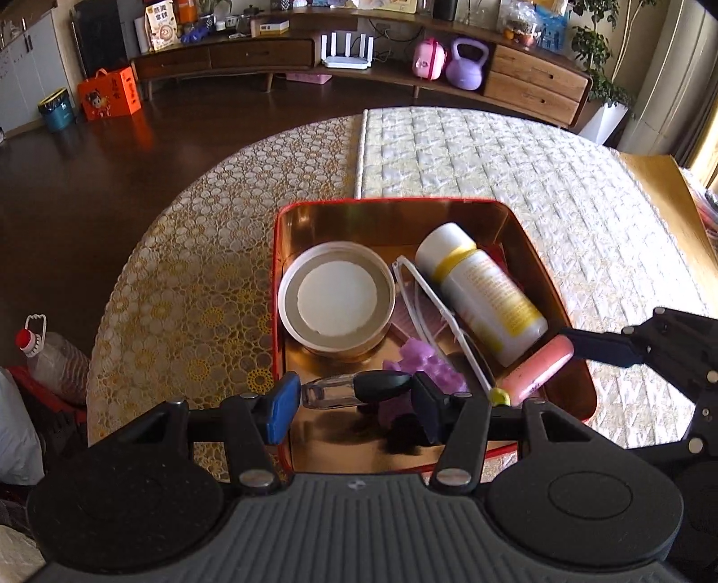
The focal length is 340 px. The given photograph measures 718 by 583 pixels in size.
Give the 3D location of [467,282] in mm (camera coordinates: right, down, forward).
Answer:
(76, -11, 218)

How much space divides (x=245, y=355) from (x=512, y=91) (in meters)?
1.680

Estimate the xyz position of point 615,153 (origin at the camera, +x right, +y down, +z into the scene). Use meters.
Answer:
(0.543, -0.304, 0.495)

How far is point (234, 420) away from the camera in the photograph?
0.270ft

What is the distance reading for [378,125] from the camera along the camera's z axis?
16.36 inches

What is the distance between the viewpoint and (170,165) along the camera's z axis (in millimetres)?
1176

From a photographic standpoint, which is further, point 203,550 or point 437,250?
point 437,250

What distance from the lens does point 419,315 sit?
0.228 m

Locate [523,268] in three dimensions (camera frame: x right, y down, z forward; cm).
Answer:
(12.8, -2.4, 23.4)

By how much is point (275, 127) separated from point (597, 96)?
5.152 ft

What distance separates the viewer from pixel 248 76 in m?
1.640

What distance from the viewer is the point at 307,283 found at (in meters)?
0.225

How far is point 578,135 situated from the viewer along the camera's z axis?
4.378ft

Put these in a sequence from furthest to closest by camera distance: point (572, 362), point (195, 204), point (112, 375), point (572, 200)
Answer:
point (572, 200), point (195, 204), point (112, 375), point (572, 362)

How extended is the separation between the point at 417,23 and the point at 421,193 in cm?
141.6

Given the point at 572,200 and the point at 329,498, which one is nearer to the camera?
the point at 329,498

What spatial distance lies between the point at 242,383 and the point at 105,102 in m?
2.258

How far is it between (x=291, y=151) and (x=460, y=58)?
1407 mm

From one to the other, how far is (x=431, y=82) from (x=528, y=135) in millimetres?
1199

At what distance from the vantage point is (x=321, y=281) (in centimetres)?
22.5

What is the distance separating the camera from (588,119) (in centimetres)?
123.4

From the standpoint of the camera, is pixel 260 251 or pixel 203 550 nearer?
pixel 203 550

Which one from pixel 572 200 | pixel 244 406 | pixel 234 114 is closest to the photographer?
pixel 244 406
